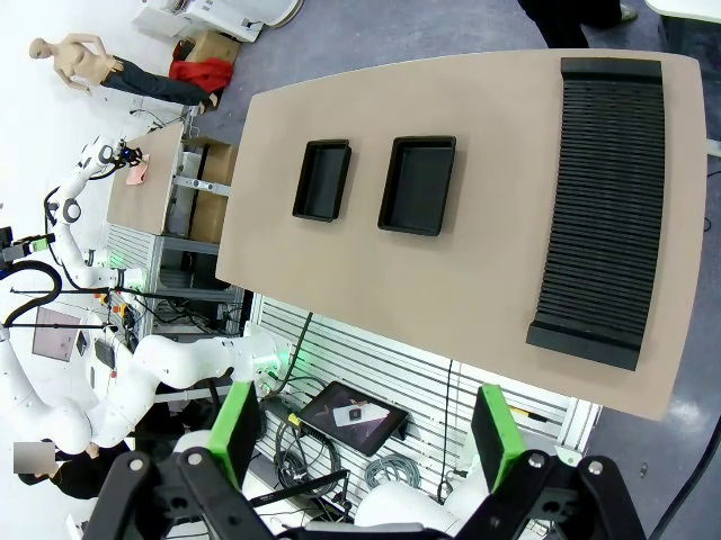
Range to the spot at pixel <653, 53> (m)?
0.47 meters
Range to the spot at pixel <281, 295> (m)?
1.00 meters
Range to the spot at pixel <47, 142> (m)?
2.49 meters
Range to the spot at pixel <104, 52> (m)?
2.23 meters
Range to the spot at pixel <641, 296> (m)?
0.49 meters
Range to the spot at pixel <195, 41> (m)?
2.81 meters
Along the viewing direction, how far away is the spot at pixel <166, 264> (m)?
2.60 meters
Quick check: how far is the spot at pixel <195, 41> from the spot at pixel <653, 53> (m)?
3.44 meters
